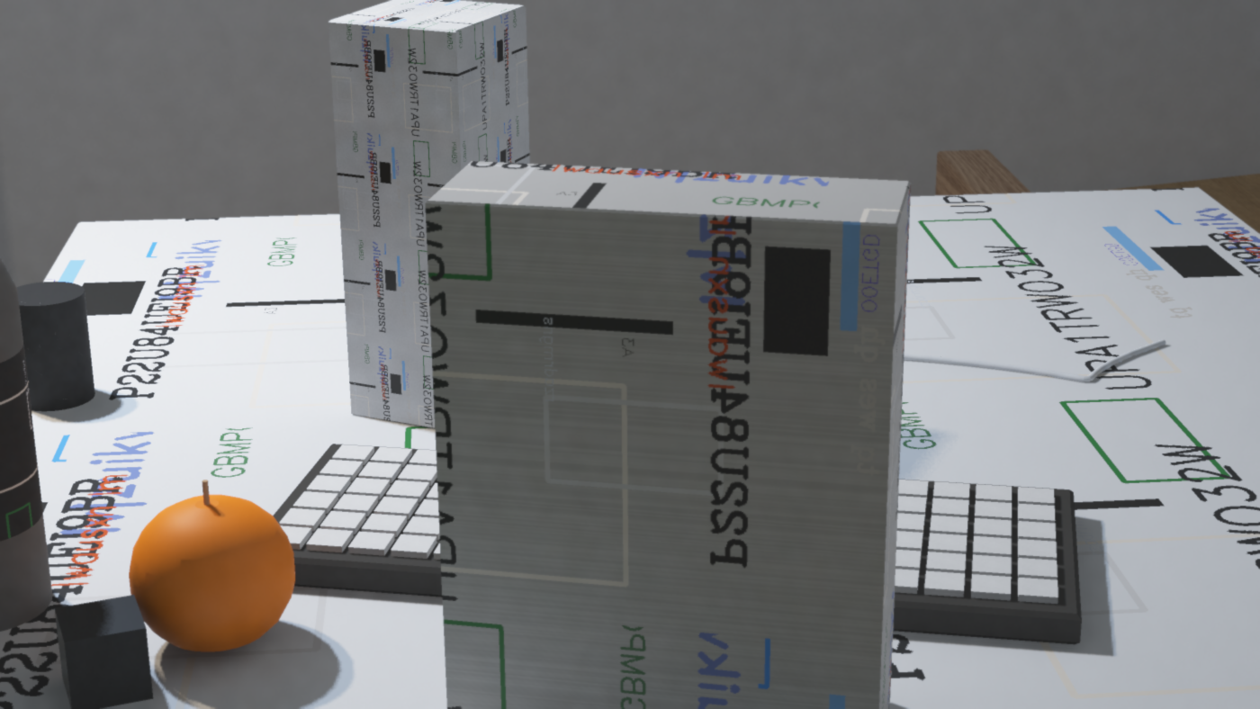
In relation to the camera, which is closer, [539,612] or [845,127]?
[539,612]

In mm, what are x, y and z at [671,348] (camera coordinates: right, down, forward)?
(14, -2, 698)

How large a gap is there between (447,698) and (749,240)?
215mm

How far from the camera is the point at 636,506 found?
72.1 centimetres

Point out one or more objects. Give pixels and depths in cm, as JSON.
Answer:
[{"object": "box", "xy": [397, 154], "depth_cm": 101.3}]

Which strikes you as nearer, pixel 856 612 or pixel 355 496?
pixel 856 612

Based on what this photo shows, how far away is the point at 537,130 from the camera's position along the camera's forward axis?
4.35m

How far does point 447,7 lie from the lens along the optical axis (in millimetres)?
1035

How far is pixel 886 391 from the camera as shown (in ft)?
2.25

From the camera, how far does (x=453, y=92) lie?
989 millimetres

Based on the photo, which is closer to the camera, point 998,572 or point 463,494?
point 463,494

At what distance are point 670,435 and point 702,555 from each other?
4.6cm

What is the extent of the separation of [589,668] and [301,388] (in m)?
0.41

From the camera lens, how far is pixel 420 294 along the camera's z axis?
3.392 ft

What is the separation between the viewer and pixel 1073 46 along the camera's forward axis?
4714 mm

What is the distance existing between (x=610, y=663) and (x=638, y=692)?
15mm

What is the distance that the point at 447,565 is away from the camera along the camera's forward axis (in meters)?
0.74

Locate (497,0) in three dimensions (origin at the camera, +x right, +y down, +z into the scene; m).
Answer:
(-0.274, -0.732, 4.230)
